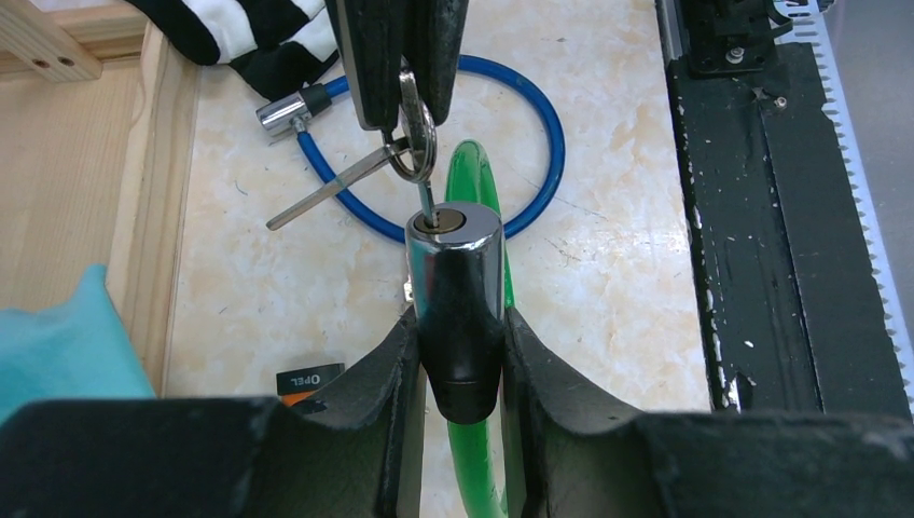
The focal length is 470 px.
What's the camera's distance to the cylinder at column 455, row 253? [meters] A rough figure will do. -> Close to 0.09 m.
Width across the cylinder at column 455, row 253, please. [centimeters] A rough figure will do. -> I'd put it at 2 cm.
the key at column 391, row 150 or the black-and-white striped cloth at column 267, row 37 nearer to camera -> The closer one is the key.
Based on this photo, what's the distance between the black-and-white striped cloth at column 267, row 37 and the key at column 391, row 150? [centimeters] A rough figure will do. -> It comes to 40 cm.
